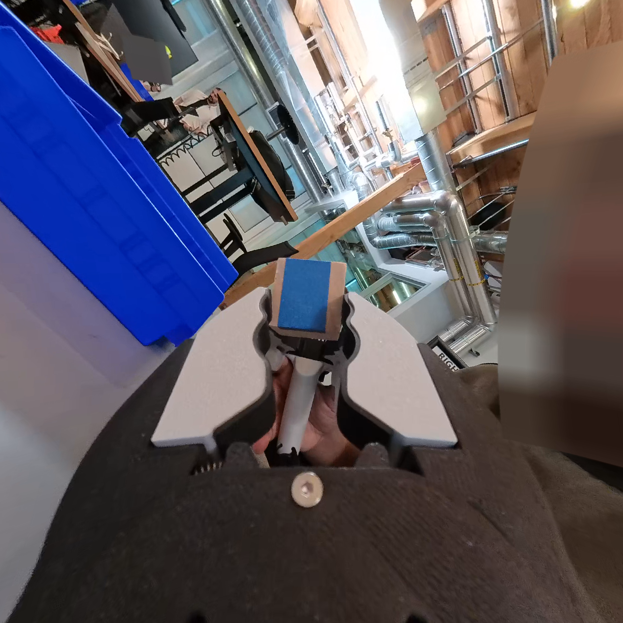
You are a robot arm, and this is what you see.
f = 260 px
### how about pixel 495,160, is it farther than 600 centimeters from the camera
nope

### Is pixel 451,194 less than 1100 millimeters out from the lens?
nope

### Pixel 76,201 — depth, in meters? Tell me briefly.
Along the camera's viewing axis, pixel 76,201 is 0.225 meters out.

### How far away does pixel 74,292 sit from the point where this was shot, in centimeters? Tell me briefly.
Pixel 74,292 sits 23.3 centimeters from the camera.

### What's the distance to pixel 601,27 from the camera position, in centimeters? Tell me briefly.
From the lens, pixel 601,27 is about 168.0 centimeters away.

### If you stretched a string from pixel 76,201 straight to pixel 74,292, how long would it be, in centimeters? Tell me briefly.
The distance from pixel 76,201 to pixel 74,292 is 7.9 centimeters.

